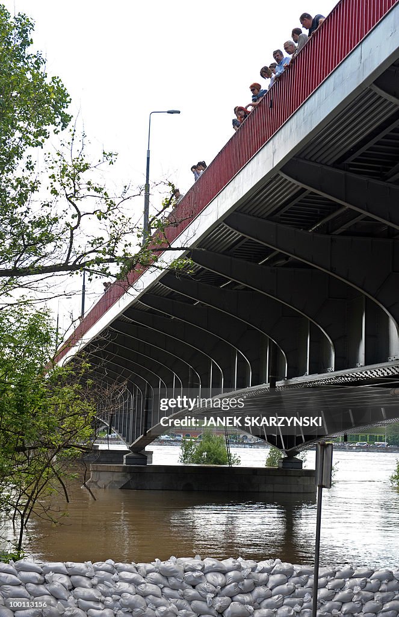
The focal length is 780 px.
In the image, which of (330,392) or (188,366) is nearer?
(330,392)

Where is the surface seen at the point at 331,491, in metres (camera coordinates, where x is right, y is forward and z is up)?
(8.87, 52.53, -12.24)

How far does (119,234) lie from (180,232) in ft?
20.0

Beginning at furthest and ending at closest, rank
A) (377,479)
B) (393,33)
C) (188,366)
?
(377,479)
(188,366)
(393,33)

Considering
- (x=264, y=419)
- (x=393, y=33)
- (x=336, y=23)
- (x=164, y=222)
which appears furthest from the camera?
(x=264, y=419)

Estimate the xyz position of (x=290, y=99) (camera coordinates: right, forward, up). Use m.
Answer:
(1.17, 10.02, 2.67)

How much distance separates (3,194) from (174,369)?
2435 cm

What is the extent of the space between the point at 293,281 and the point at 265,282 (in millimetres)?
659

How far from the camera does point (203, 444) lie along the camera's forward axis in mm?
67000

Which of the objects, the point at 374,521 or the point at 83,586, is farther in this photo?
the point at 374,521

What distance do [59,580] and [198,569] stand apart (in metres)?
2.09

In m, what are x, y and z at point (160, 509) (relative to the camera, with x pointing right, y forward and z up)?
(-1.78, 36.25, -9.28)

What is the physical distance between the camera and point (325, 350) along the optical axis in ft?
59.3

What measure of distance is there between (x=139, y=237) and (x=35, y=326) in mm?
2422

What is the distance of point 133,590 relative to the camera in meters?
11.2

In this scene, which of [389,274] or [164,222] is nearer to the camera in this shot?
[164,222]

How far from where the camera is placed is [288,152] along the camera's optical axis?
9.56 m

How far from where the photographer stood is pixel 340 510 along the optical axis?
1532 inches

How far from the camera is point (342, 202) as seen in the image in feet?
34.0

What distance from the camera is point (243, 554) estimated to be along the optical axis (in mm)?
22906

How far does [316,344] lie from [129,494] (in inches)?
1119

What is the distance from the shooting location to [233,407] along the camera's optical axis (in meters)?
37.2

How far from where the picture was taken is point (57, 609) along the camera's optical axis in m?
10.6
